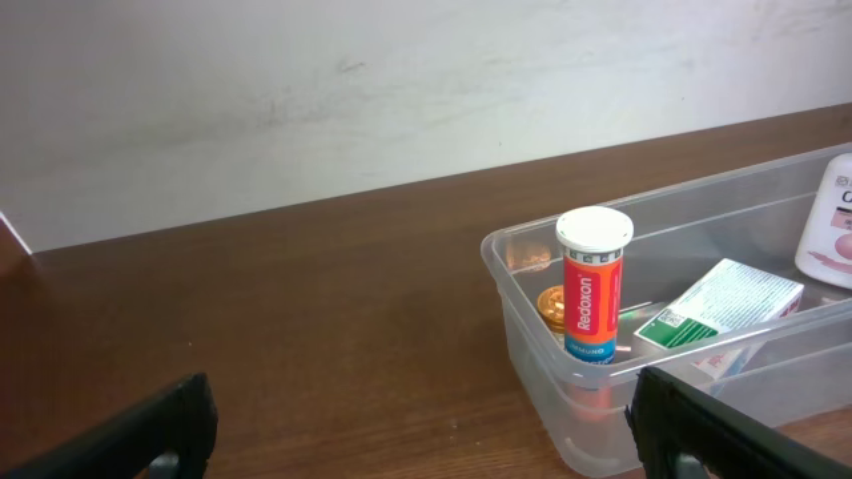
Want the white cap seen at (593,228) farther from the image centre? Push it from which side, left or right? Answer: Left
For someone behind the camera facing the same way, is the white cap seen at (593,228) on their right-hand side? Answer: Yes
